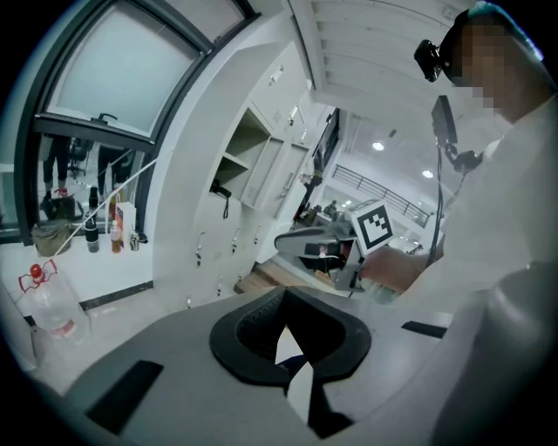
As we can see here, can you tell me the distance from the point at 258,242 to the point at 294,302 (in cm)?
121.7

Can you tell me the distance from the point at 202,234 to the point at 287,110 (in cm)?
85.1

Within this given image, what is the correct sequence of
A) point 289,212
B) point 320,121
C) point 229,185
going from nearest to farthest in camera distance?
point 229,185 → point 289,212 → point 320,121

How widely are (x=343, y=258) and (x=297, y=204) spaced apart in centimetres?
154.6

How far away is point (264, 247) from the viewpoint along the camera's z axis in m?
1.44

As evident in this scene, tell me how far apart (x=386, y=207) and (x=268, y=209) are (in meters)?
0.59

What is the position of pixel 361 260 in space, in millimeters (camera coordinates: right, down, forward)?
(119, 57, 175)

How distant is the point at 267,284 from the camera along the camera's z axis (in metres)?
1.46

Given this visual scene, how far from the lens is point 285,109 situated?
2.078ft

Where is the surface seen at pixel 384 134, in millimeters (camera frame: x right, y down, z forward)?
(3862, -3296, 3627)

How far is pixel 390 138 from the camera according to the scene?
3.60 metres

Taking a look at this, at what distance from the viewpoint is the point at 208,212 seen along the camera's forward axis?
0.57 meters

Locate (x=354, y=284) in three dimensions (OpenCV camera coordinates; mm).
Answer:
(131, 112, 208)

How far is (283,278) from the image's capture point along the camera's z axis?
5.082 ft

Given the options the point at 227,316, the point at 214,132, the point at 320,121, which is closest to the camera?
the point at 227,316

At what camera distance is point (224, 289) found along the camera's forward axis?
3.523ft

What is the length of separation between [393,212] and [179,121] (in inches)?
310.95

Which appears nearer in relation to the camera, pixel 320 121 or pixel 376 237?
pixel 376 237

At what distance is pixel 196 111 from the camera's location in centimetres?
52.5

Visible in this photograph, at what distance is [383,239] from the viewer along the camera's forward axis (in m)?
0.17

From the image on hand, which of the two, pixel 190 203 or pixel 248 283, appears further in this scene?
pixel 248 283

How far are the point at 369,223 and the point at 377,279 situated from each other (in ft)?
0.43

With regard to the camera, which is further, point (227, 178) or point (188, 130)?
point (227, 178)
